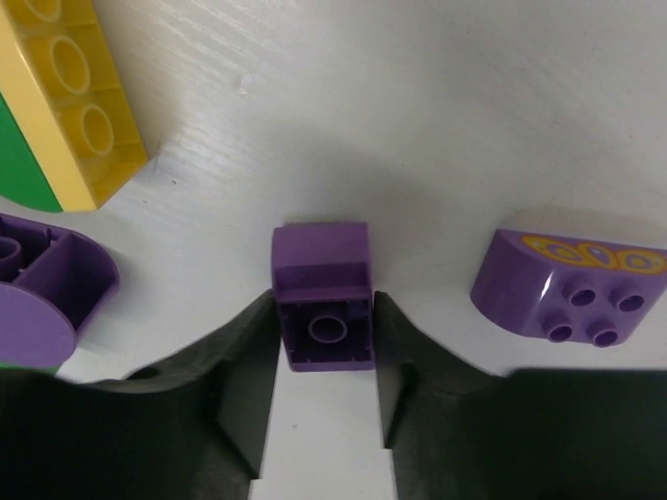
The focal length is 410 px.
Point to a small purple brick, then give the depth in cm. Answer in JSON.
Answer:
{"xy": [323, 302], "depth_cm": 13.8}

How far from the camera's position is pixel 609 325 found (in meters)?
0.13

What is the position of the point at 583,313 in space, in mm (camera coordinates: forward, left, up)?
(133, -79, -22)

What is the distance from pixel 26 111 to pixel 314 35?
6.9 cm

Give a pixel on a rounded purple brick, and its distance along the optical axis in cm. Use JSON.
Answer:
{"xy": [568, 286], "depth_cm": 12.7}

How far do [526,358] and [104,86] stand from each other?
18.4 cm

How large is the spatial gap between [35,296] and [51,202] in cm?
3.7

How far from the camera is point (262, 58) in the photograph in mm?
110

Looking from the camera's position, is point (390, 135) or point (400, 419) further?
point (390, 135)

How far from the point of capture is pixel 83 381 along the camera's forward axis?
198 mm

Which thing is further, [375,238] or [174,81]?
[375,238]

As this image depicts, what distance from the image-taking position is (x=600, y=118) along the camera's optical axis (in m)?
0.12

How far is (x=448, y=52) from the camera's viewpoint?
4.29 inches

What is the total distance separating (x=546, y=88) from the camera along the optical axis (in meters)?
0.11

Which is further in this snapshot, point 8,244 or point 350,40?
point 8,244

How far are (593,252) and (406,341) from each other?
3.20 inches

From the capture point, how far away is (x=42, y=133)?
0.297ft

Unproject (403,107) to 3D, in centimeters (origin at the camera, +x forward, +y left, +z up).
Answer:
(11.7, -1.8, 4.0)

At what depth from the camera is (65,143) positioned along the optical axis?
0.09 meters
